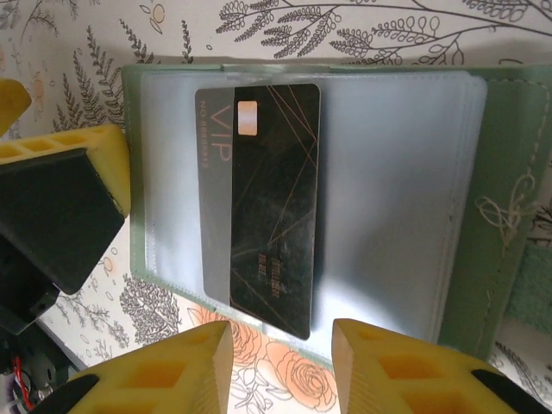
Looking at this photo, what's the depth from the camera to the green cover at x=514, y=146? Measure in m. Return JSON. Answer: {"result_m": 0.083}
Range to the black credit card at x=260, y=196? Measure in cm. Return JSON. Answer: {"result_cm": 11.6}
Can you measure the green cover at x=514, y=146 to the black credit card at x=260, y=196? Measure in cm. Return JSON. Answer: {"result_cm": 7.4}
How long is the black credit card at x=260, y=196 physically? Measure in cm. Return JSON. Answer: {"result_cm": 8.3}
